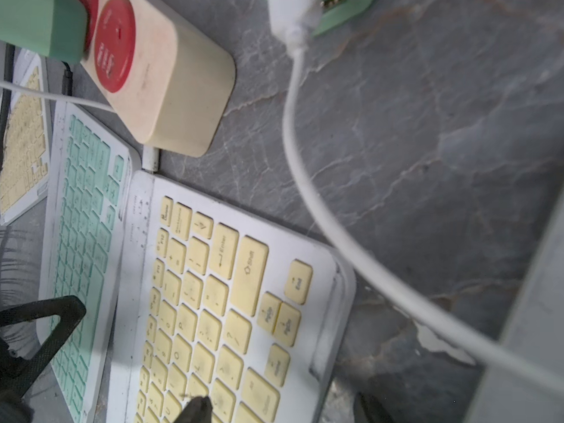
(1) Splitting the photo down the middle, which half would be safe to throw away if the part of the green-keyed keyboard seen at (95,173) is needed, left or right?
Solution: right
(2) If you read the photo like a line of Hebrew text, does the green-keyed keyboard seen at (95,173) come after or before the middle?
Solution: after
